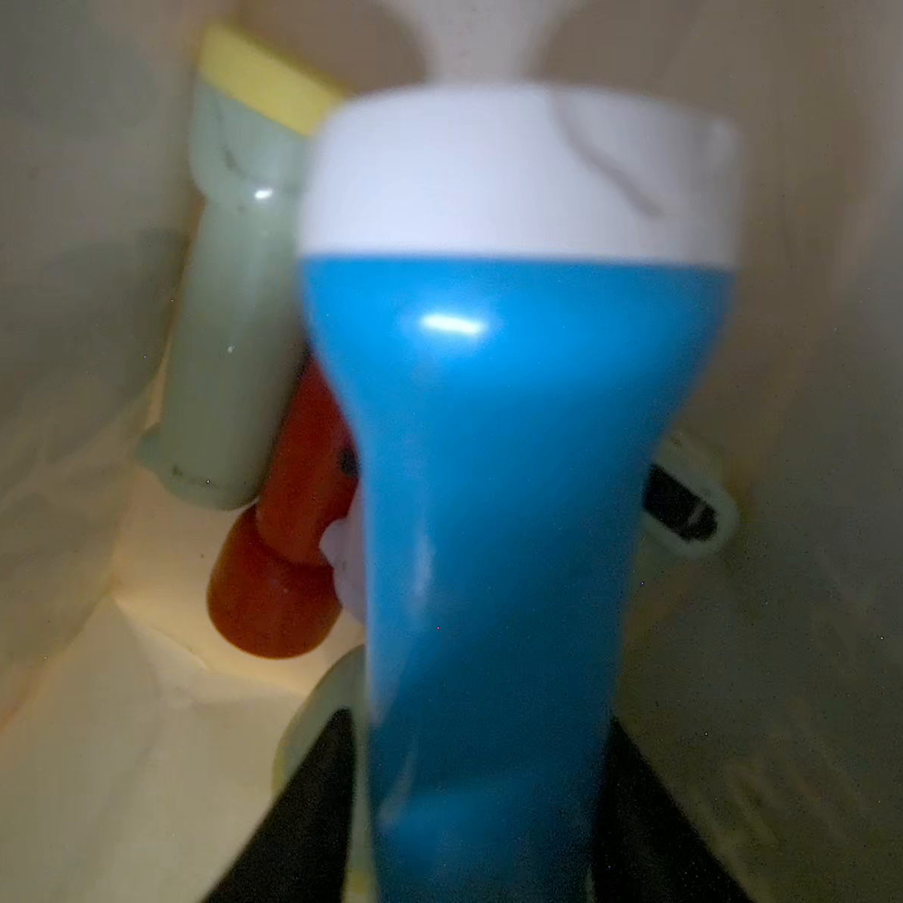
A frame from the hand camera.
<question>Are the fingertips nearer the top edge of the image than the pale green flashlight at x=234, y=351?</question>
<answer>No.</answer>
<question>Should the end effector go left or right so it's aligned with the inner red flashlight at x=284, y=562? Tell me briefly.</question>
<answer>Left, judging by the image.</answer>
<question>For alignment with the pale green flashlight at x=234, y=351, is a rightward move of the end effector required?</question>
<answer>no</answer>
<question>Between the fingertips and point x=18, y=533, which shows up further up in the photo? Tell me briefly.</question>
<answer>In the photo, point x=18, y=533 appears further up.</answer>
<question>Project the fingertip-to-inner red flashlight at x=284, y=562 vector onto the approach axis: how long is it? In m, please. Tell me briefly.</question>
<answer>Roughly 0.055 metres ahead of the tips.</answer>
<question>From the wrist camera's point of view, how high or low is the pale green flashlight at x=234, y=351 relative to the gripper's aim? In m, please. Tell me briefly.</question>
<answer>0.051 metres up relative to the gripper axis.</answer>
